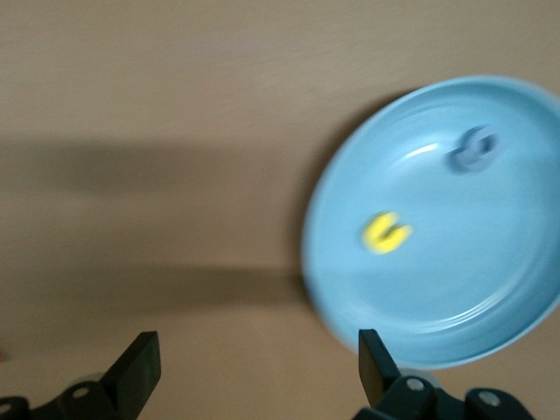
> Gripper tips nearest to the small blue-grey letter @ 473,149 or the small yellow letter @ 385,234?
the small yellow letter
